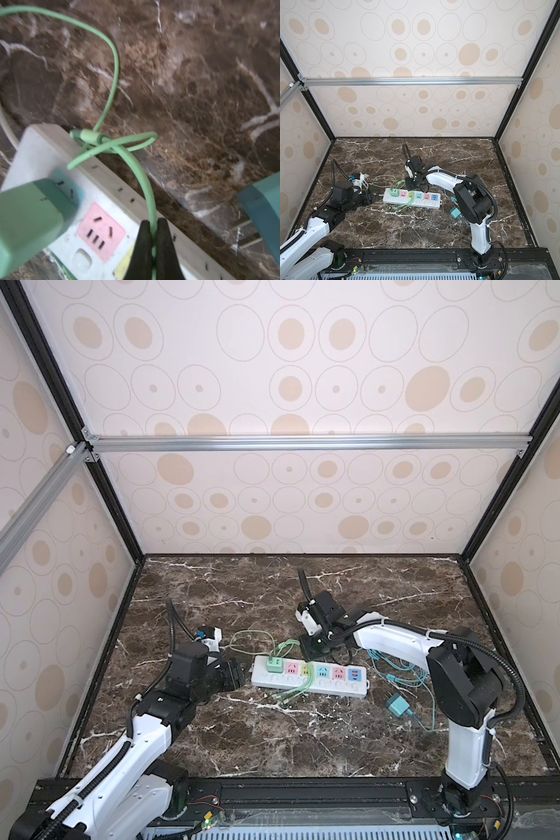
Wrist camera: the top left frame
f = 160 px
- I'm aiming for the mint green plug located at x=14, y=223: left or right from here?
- Should be left.
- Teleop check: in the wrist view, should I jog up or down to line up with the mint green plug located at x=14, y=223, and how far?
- 6 mm up in the tool frame.
